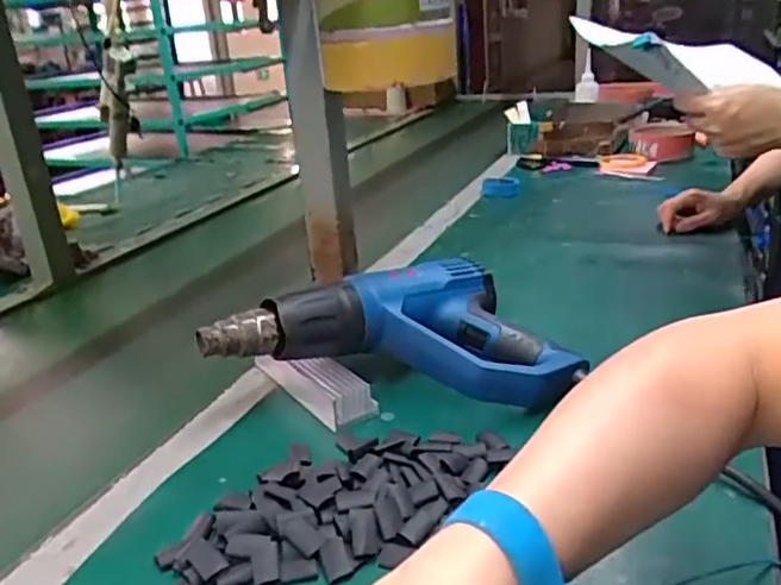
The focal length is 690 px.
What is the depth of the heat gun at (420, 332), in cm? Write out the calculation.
Edge pixels: (200, 327), (569, 388)
Real size ≈ 32.9 cm
Apparent size = √((569 − 200)² + (388 − 327)²) = 374 px
Depth = focal length × real size ÷ apparent size = 690 × 32.9 ÷ 374 = 60.7 cm
